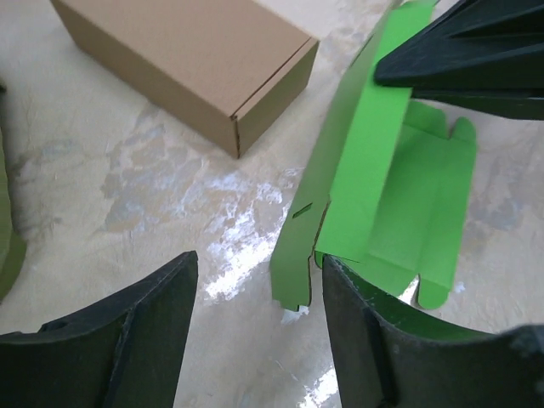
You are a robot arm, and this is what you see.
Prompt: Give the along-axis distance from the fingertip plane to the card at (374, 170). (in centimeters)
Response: 3.7 cm or so.

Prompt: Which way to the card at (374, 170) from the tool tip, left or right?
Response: Should be right.

